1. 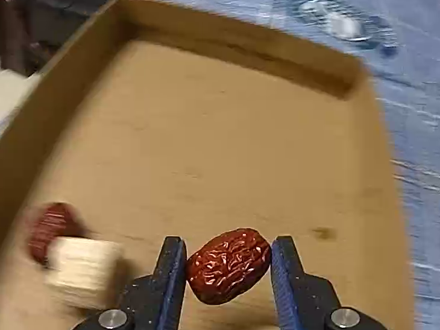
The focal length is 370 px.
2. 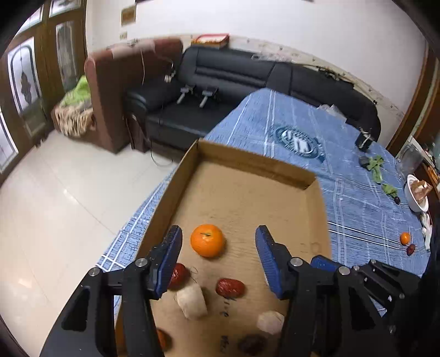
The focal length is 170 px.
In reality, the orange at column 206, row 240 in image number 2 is 4 centimetres wide.
